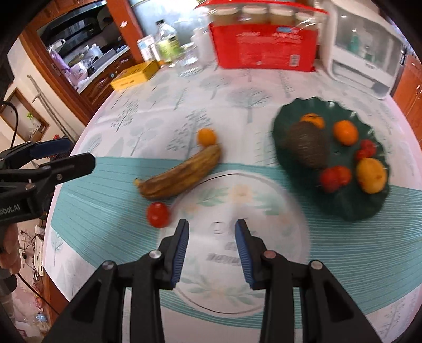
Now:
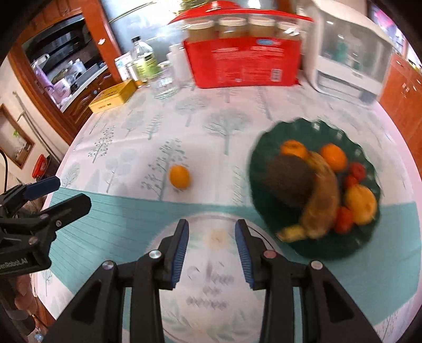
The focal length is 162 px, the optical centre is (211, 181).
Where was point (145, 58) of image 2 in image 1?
[169, 39]
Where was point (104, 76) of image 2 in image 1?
[121, 60]
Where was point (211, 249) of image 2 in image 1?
[234, 204]
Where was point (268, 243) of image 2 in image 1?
[287, 199]
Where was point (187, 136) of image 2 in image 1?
[212, 107]
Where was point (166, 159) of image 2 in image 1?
[192, 125]
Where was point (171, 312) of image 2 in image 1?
[190, 270]
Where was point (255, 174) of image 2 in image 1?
[277, 138]
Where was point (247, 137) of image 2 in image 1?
[268, 110]
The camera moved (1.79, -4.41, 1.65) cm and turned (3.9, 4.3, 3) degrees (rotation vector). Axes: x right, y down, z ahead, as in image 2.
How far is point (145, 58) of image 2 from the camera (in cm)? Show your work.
Same point in image 1: (169, 39)
Lens distortion: too large to triangulate
Depth ≈ 37.0 cm
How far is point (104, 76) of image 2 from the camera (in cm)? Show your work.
Same point in image 1: (121, 60)
Lens distortion: too large to triangulate
Depth ≈ 110.7 cm
